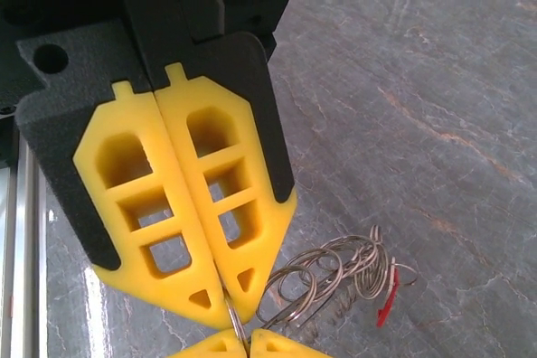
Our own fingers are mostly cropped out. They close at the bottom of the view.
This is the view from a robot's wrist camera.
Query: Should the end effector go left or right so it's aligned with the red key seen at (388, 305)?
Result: Right
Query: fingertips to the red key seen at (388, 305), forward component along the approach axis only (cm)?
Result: 15.7 centimetres
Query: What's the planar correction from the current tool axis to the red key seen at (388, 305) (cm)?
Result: Right 11.1 centimetres, then down 12.0 centimetres
